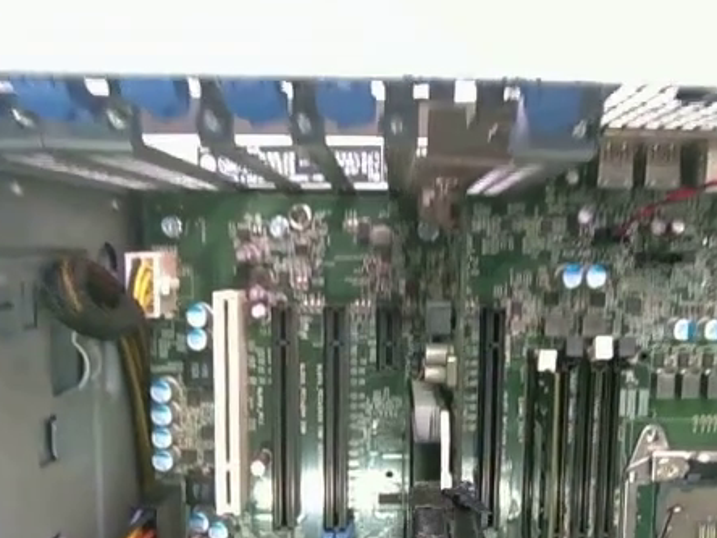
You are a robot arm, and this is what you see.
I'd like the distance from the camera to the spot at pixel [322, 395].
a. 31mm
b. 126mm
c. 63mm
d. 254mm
d.
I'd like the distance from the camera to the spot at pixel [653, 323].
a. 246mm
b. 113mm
a.
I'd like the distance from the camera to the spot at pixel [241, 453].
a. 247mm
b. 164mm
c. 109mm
a.
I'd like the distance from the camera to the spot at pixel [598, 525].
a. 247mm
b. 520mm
a.
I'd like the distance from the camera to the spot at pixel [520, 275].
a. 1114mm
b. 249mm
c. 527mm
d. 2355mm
b.
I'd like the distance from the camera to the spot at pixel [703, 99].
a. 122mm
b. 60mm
a.
